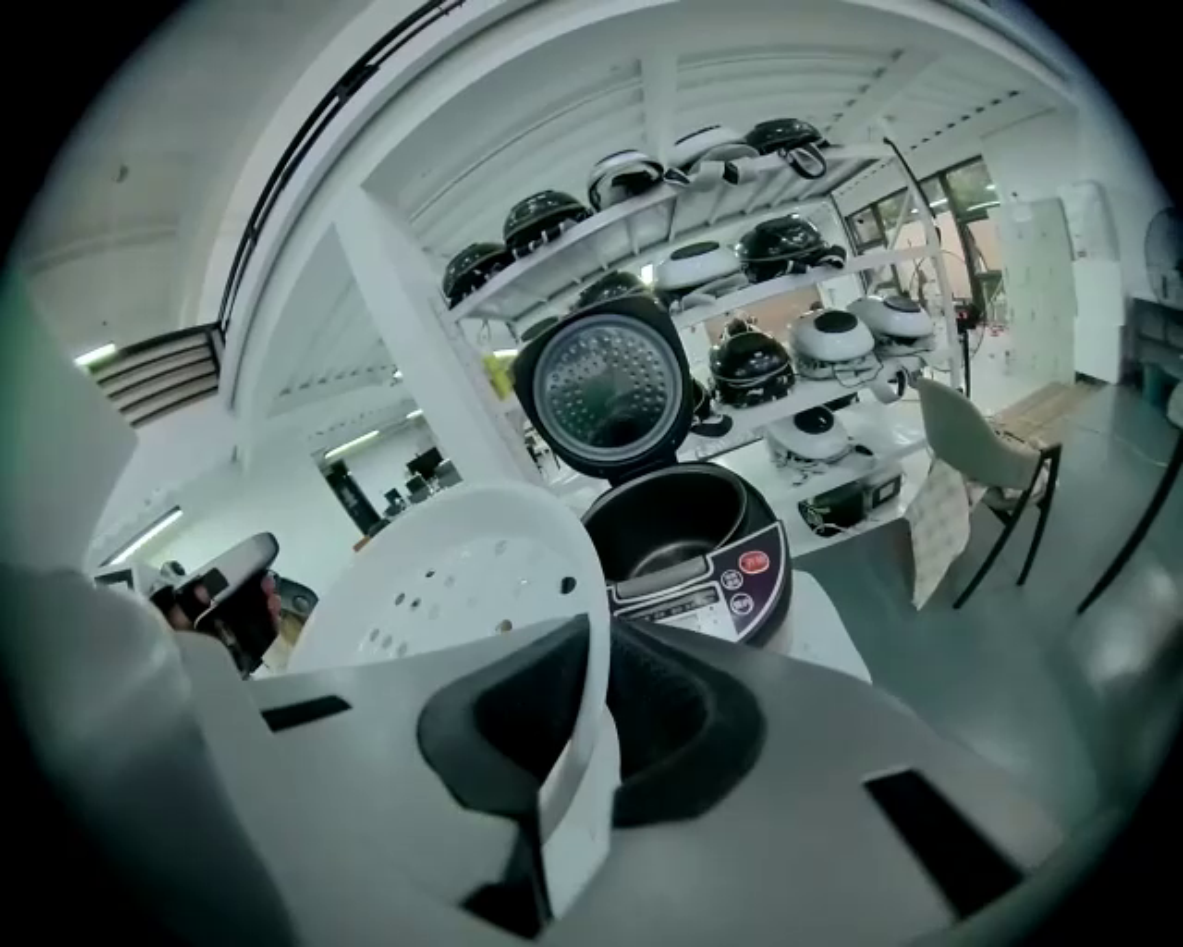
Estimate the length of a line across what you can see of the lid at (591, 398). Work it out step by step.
True size ≈ 26.5 cm
Opposite edges: (530, 421), (687, 364)
Apparent size = √((687 − 530)² + (421 − 364)²) = 167 px
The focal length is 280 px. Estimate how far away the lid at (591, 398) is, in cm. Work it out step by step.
Depth = focal length × true size / apparent size = 280 × 26.5 / 167 = 44.4 cm
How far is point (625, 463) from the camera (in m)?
0.48
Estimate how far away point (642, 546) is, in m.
0.47
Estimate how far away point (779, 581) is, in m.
0.18
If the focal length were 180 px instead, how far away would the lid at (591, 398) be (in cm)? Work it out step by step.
Depth = focal length × true size / apparent size = 180 × 26.5 / 167 = 28.6 cm
